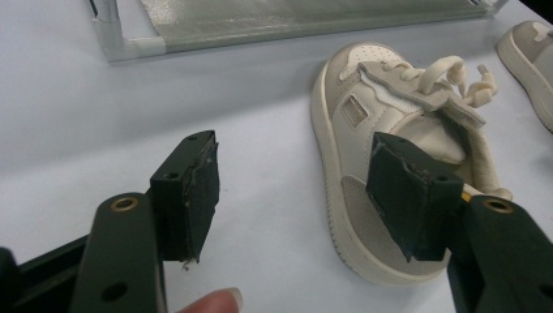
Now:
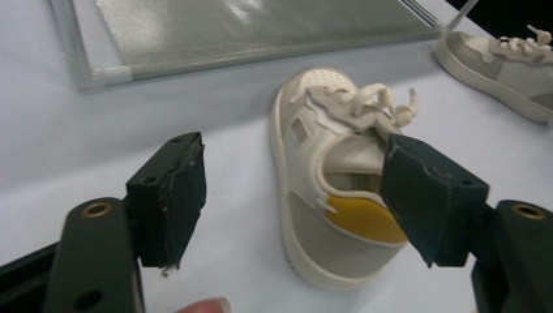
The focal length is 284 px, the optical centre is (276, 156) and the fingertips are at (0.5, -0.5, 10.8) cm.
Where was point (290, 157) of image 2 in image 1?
[342, 139]
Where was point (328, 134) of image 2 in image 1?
[393, 113]
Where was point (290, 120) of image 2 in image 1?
[340, 99]
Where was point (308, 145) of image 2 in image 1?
[369, 125]
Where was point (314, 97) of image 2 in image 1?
[371, 72]
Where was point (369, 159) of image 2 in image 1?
[435, 143]
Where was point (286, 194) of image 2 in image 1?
[338, 180]
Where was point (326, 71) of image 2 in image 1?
[375, 46]
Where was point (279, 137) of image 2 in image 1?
[327, 117]
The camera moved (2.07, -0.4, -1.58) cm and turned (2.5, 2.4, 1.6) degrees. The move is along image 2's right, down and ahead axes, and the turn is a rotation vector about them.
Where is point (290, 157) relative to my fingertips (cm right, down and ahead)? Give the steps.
In image 1: (342, 139)
Lens distortion: small
Corrected for the turn = (342, 139) rotated by (-2.5, -2.4, -1.6) degrees = (329, 150)
Parallax in x = 329 - 290 = 39 px
Pixels from centre = 329 - 276 = 53 px
Depth = (focal length * move right - pixels from centre * move ahead) / parallax = (284 * 2.07 - 53 * (-1.58)) / 39 = (587.88 - (-83.74)) / 39 = 671.62 / 39 = 17.2 cm
Right of the camera = (x - centre x) * depth / focal length = (290 - 276) * 17.2 / 284 = 0.8 cm
Down from the camera = (y - centre y) * depth / focal length = (157 - 156) * 17.2 / 284 = 0.1 cm
Offset = (right, down, depth) - fingertips = (0.8, 0.1, 17.2) - (0.5, -0.5, 10.8) = (0.3, 0.6, 6.4) cm
Between the fingers? no
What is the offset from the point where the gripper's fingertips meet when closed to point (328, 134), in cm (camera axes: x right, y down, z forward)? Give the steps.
In image 1: (393, 113)
Lens distortion: small
Corrected for the turn = (393, 113) rotated by (-2.5, -2.4, -1.6) degrees = (378, 123)
Parallax in x = 378 - 328 = 50 px
Pixels from centre = 378 - 276 = 102 px
Depth = (focal length * move right - pixels from centre * move ahead) / parallax = (284 * 2.07 - 102 * (-1.58)) / 50 = (587.88 - (-161.16)) / 50 = 749.04 / 50 = 15.0 cm
Right of the camera = (x - centre x) * depth / focal length = (328 - 276) * 15.0 / 284 = 2.7 cm
Down from the camera = (y - centre y) * depth / focal length = (134 - 156) * 15.0 / 284 = -1.2 cm
Offset = (right, down, depth) - fingertips = (2.7, -1.2, 15.0) - (0.5, -0.5, 10.8) = (2.2, -0.7, 4.2) cm
Between the fingers? no
